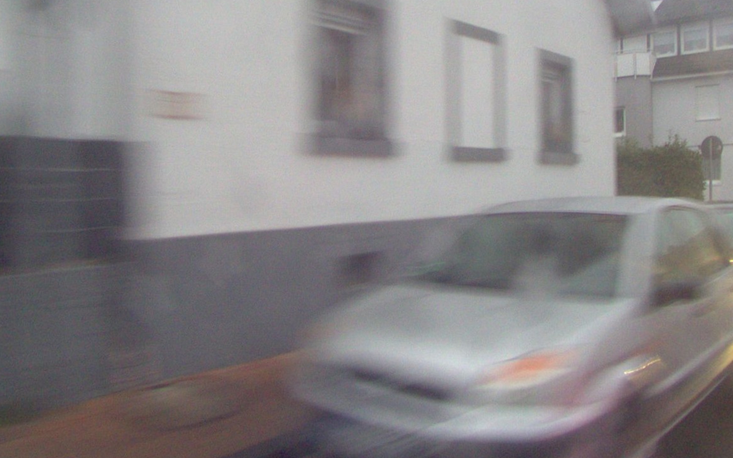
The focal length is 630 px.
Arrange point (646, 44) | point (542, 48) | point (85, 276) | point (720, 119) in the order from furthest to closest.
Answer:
point (646, 44) → point (720, 119) → point (542, 48) → point (85, 276)

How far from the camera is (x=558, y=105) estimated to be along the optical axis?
10145 mm

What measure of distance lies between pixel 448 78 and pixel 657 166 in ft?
36.5

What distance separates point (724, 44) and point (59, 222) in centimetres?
2821

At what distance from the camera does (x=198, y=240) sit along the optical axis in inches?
195

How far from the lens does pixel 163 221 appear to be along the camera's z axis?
4803 mm

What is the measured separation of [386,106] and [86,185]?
3333 mm

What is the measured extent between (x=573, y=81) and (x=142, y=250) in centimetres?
774

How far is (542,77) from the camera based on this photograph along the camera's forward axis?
923 centimetres

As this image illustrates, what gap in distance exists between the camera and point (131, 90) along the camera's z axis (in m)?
4.77

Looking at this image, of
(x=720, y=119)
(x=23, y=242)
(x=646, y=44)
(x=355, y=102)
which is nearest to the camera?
(x=23, y=242)

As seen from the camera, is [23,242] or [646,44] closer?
[23,242]

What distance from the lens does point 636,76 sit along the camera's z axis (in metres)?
26.2

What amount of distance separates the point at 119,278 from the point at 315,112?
89.8 inches

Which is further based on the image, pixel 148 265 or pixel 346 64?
pixel 346 64

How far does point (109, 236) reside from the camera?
4.48 metres

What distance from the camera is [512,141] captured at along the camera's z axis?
864 centimetres

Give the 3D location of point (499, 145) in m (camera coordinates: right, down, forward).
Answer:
(1.77, -1.06, 8.30)

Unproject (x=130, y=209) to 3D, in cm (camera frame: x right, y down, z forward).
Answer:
(-173, -14, 458)

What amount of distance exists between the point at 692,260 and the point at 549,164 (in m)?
5.68

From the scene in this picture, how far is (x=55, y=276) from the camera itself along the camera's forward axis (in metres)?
3.92

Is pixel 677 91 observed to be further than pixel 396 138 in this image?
Yes

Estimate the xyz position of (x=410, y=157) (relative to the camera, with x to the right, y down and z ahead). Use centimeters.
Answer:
(50, -77, 704)
